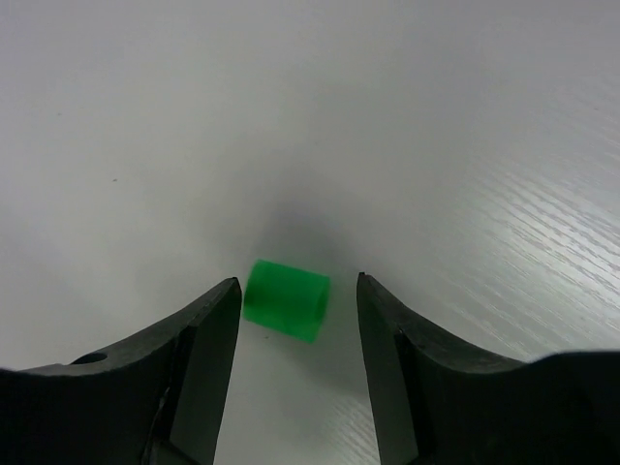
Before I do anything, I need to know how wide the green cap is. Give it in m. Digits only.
0.031
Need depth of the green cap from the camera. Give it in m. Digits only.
0.143
